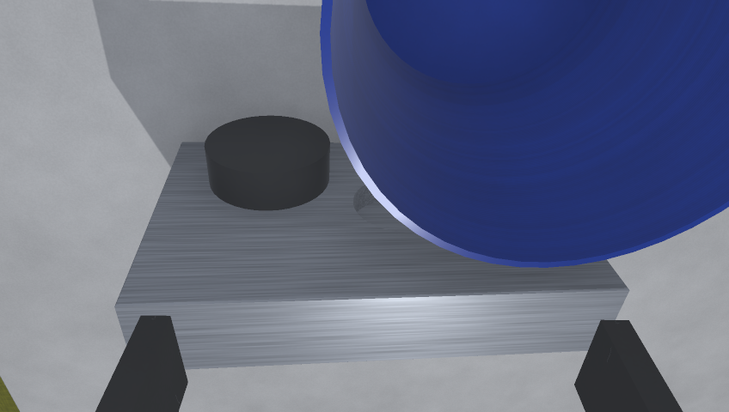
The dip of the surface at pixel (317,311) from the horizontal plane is 0°.
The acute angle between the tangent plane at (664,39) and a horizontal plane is 80°.
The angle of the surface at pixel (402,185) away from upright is 8°.
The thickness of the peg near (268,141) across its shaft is 0.046m.
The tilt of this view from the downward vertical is 35°.
